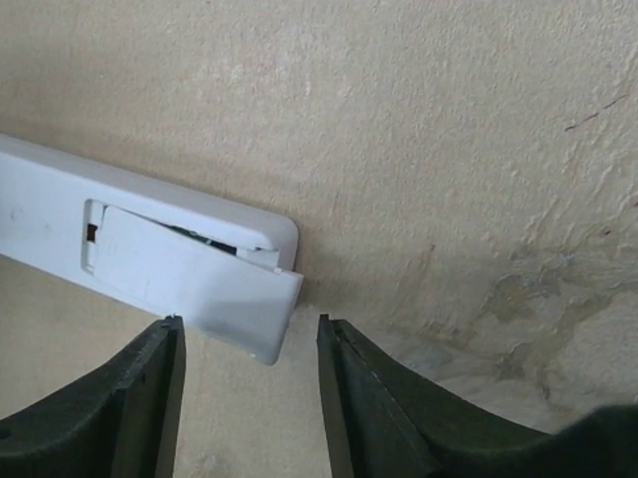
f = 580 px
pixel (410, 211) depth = 15 cm
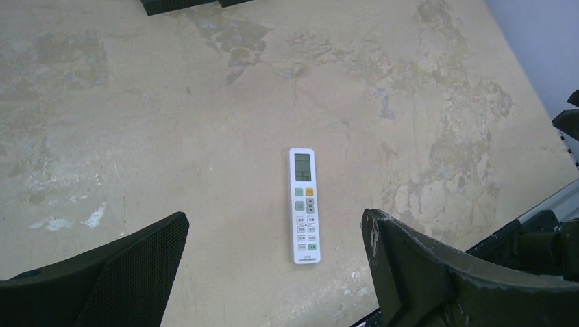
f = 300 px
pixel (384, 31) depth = 51 cm
